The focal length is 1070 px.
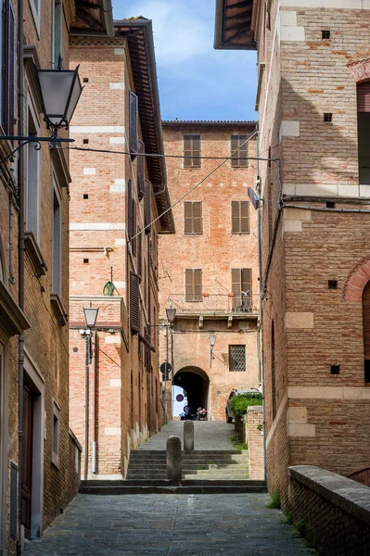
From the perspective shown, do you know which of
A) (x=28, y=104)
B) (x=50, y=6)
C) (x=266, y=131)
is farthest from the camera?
(x=266, y=131)

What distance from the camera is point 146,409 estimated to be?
3425 cm

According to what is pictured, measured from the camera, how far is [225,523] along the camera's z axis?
1442 cm

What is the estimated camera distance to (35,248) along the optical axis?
40.2 ft

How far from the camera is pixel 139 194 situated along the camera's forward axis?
30.6m

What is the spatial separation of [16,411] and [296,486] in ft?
15.9

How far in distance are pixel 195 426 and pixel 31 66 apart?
25543mm

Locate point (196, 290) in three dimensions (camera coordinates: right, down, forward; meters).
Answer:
(0.54, 0.60, 51.59)

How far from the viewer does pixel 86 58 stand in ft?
87.3

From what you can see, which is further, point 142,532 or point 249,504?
point 249,504

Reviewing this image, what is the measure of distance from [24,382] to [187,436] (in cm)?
1428

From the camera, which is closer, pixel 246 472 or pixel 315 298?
pixel 315 298

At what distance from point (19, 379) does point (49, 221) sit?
397cm

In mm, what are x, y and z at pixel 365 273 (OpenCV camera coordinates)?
(2658, -61, 15734)

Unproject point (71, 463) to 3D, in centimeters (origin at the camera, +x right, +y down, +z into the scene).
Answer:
(-182, 299, 1723)

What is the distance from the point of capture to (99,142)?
86.1 ft

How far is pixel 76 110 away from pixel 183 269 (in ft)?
85.0

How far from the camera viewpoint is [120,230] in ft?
84.7

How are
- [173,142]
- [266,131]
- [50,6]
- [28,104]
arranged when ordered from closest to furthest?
1. [28,104]
2. [50,6]
3. [266,131]
4. [173,142]

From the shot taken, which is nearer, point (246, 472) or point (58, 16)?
point (58, 16)

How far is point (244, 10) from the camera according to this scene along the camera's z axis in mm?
22484

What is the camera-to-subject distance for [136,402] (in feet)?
98.5

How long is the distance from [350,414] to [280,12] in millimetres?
6236
